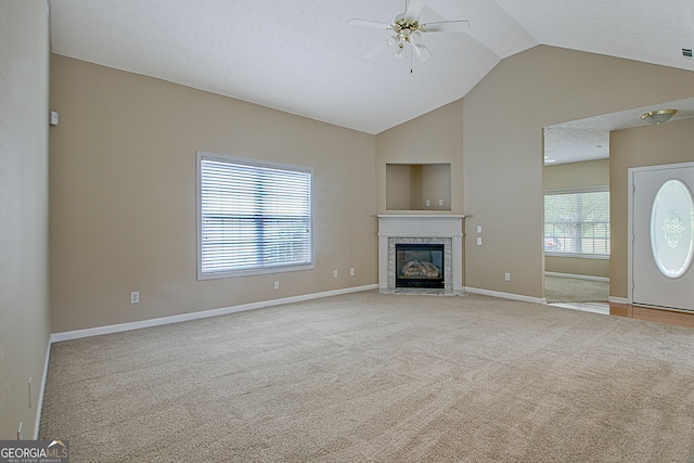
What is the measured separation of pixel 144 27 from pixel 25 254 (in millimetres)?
2834

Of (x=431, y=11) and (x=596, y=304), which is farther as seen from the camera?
(x=596, y=304)

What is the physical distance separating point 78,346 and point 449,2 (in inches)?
217

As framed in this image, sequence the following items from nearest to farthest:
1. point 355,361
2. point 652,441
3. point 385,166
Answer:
point 652,441
point 355,361
point 385,166

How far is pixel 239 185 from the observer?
5.40 metres

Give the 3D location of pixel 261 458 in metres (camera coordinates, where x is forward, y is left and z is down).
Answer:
(1.93, 0.44, 1.18)

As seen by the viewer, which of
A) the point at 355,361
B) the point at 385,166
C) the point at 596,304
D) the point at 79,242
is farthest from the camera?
the point at 385,166

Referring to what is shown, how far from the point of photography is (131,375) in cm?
305

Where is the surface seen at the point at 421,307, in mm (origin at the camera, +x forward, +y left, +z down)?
(5570, -1114, 1138)

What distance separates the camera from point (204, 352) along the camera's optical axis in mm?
3590

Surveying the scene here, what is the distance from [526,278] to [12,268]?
6199mm

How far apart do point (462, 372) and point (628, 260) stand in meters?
4.44

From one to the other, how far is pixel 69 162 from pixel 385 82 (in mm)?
4207

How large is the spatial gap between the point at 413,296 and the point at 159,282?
3.94 metres

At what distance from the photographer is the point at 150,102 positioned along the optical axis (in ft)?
14.9

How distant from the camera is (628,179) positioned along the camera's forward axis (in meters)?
5.77

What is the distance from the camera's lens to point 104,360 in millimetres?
3379

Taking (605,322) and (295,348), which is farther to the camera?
(605,322)

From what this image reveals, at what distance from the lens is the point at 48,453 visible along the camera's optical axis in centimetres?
179

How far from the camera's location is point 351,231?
691 cm

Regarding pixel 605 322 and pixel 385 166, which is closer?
pixel 605 322

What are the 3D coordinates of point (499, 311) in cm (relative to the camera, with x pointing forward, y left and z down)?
(527, -216, 114)

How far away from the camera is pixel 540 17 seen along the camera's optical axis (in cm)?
446
